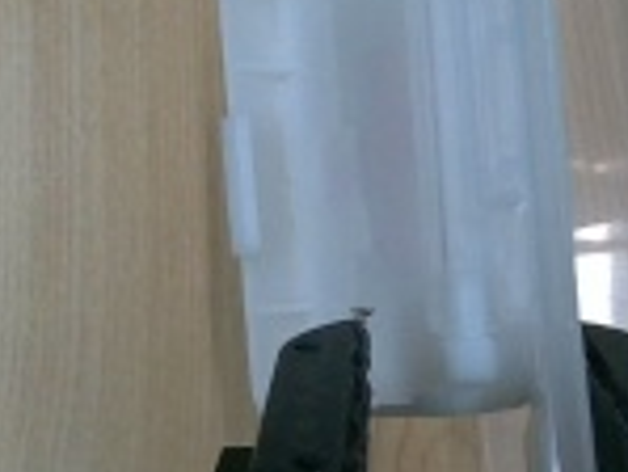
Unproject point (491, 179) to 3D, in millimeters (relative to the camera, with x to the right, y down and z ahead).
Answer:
(14, -4, 74)

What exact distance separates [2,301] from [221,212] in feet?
0.153

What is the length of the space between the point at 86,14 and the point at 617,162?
110mm

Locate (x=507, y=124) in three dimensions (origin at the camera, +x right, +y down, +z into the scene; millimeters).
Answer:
(16, -9, 74)

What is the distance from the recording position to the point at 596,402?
0.269 ft

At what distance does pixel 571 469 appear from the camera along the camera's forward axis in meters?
0.079

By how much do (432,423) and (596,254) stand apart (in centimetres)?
4.6

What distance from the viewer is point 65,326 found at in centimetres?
18.3

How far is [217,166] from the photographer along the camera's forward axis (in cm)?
18.6

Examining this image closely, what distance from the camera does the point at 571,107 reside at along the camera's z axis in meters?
0.183

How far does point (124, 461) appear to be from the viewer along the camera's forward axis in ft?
0.583

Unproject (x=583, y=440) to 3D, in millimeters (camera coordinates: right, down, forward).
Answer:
(24, 18, 79)

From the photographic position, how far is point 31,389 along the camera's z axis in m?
0.181

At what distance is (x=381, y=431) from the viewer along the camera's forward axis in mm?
175

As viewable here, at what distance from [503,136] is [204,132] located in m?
0.120

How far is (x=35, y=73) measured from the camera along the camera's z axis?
7.55 inches
